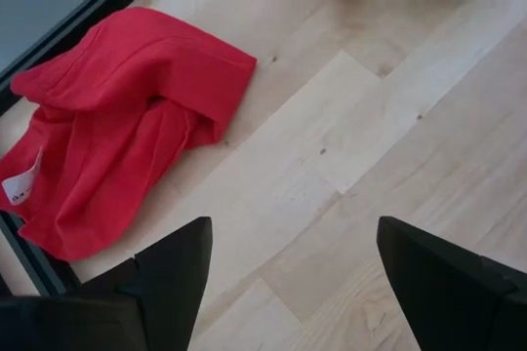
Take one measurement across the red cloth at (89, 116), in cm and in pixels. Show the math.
Physical size ~ 13.7 cm
Opposite edges: (20, 73), (168, 166)
Size in the image = sqrt((168 - 20)**2 + (166 - 73)**2) = 175 px
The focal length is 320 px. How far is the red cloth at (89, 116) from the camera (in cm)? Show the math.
Depth = focal length * physical size / size in the image = 320 * 13.7 / 175 = 25.1 cm
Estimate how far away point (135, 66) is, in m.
0.245
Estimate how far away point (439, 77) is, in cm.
26.6
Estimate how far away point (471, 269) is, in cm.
6.7
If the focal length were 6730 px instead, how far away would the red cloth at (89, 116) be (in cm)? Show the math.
Depth = focal length * physical size / size in the image = 6730 * 13.7 / 175 = 526.9 cm
